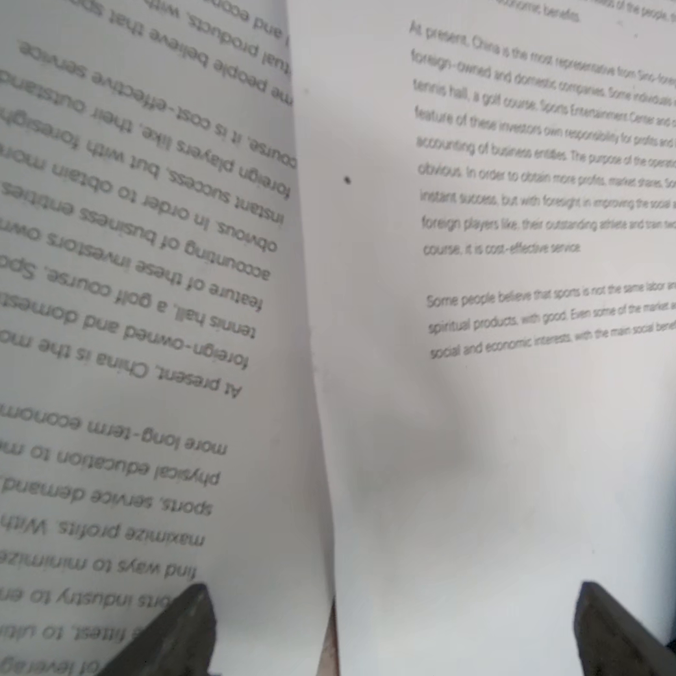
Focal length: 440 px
<question>What's the sideways correction so the jaws line up with the sheet at pixel x=45, y=433 in meters? Leave out the unit. Count right as positive.</question>
<answer>-0.064</answer>
<question>How much does the wrist need to advance for the fingertips to be even with the sheet at pixel x=45, y=433 in meters? Leave out the unit.</question>
<answer>0.007</answer>
